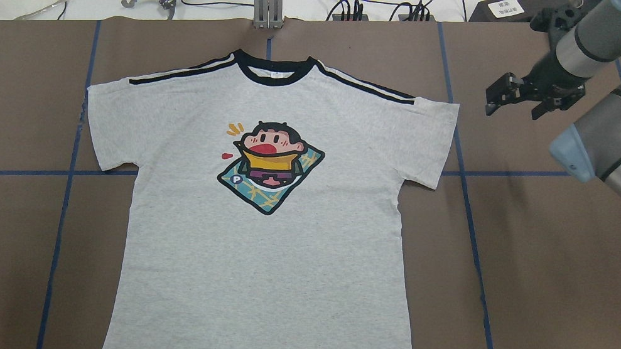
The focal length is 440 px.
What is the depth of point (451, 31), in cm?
103.2
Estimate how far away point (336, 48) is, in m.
1.020
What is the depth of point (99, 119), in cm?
93.2
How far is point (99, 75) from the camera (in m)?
0.977
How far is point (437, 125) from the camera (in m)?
0.943
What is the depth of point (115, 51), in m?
0.990
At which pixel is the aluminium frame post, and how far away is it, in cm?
(268, 14), 99.2 cm
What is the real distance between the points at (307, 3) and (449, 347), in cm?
95.4
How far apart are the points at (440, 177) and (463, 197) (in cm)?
6.0
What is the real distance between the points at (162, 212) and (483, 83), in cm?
75.6
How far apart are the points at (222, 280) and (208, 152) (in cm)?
27.4
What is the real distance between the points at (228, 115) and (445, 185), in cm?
47.5
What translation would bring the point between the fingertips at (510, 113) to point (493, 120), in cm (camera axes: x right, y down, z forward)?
2.6, -1.6, 11.9
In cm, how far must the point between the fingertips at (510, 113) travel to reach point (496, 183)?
14.3
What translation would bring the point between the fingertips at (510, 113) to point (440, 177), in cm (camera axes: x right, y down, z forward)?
-10.7, 11.4, 7.1
